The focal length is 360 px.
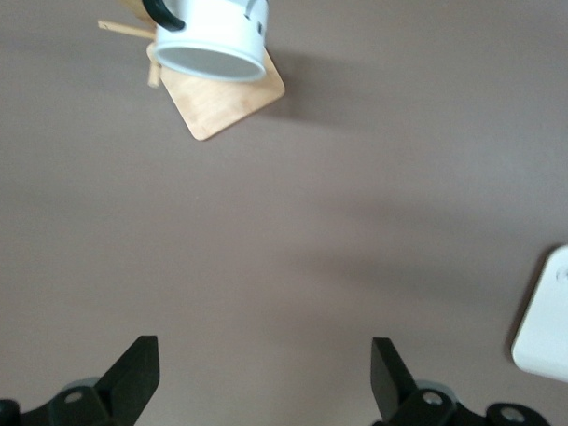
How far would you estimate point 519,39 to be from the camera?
1.722 feet

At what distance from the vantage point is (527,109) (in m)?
0.54

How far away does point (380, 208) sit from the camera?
1.885ft

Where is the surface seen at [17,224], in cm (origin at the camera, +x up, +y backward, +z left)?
(-1.9, -61.1, 45.2)

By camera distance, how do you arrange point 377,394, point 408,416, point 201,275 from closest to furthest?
point 408,416 → point 377,394 → point 201,275

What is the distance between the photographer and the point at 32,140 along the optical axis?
1.928 ft

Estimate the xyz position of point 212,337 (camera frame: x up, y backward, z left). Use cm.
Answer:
(-21.8, -62.5, 12.5)

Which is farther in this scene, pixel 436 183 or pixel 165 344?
pixel 165 344

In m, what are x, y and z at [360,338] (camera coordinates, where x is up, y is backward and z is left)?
(-0.215, -0.610, -0.130)

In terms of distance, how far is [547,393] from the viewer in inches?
23.90

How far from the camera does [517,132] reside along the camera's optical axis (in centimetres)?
54.5

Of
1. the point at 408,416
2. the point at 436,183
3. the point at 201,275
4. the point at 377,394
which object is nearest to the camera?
the point at 408,416

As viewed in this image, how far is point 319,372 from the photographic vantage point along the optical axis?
24.57 inches

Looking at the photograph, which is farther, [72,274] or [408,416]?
[72,274]

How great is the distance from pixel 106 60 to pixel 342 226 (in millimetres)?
450

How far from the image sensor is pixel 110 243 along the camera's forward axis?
60.8cm

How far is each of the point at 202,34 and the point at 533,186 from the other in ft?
1.77

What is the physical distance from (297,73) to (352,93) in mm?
88

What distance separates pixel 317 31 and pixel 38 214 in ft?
1.77

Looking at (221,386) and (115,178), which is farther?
(221,386)

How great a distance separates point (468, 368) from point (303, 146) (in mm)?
471

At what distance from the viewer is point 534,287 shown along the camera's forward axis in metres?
0.58

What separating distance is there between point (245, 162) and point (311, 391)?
1.356 feet
